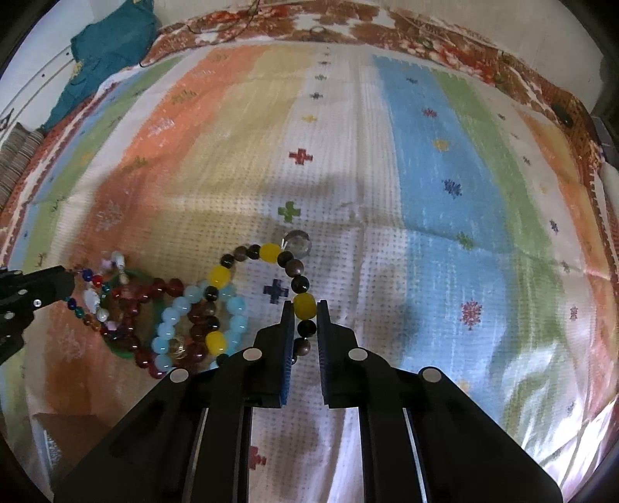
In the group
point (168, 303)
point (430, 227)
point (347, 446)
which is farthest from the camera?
point (430, 227)

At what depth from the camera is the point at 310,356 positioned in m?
0.133

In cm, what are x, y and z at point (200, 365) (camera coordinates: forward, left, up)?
(13.0, 7.0, -7.2)

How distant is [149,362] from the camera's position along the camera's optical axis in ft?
0.405

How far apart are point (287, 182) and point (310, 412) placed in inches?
6.48

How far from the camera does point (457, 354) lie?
13.1cm

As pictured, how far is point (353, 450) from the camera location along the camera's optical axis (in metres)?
0.107

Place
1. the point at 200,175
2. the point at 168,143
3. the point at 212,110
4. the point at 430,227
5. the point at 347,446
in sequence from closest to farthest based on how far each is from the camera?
1. the point at 347,446
2. the point at 430,227
3. the point at 200,175
4. the point at 168,143
5. the point at 212,110

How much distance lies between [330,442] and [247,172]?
208 millimetres

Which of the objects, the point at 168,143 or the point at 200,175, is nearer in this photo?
the point at 200,175

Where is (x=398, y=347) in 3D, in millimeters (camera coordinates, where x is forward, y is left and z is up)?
(134, -56, -59)

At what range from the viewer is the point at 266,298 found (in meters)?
0.148

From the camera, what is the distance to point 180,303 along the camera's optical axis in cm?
13.4

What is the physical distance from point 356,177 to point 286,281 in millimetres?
101

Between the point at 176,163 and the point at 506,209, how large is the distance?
340mm

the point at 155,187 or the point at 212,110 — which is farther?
the point at 212,110

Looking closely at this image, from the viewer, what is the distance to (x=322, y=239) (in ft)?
0.532

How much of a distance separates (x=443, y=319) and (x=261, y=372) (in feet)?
0.426

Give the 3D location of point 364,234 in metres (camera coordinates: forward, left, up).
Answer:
(0.163, -0.039, 0.013)

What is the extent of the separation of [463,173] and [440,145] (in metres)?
0.041

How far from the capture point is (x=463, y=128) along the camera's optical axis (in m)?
0.232

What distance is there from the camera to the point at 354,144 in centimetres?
20.1

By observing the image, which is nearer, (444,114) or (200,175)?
(200,175)
